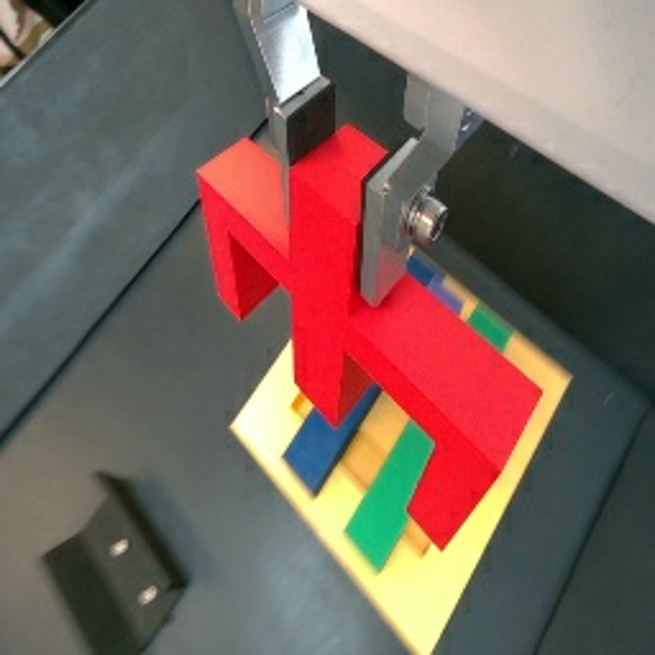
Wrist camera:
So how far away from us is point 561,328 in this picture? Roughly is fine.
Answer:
About 17 inches.
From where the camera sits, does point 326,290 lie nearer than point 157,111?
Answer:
Yes.
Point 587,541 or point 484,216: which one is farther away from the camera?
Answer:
Point 484,216.
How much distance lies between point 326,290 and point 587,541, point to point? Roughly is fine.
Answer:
About 14 inches.
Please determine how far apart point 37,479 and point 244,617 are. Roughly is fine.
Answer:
About 11 inches.
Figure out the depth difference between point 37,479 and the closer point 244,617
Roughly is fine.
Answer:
About 3 inches.
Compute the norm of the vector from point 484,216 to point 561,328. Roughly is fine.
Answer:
About 5 inches.
